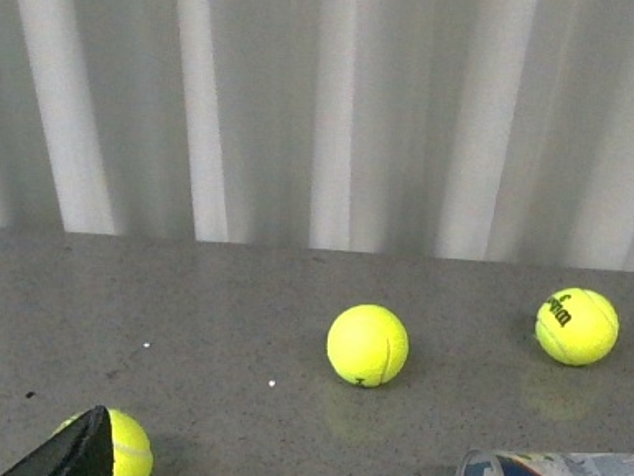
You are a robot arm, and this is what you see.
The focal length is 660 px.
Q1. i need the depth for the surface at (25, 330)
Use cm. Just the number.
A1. 58.9

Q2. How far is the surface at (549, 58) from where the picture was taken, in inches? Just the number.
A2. 25.9

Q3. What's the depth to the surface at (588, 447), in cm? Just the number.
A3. 49.3

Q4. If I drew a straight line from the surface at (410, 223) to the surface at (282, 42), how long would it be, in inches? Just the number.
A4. 9.5

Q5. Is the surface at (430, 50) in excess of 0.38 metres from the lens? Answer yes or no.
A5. yes

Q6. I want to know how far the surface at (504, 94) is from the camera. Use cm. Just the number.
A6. 66.7

